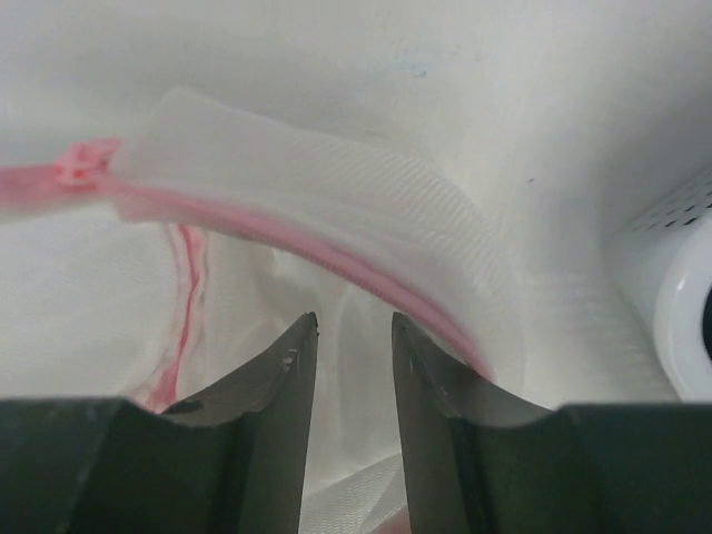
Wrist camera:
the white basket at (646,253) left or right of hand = right
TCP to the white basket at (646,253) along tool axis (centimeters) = 3.5
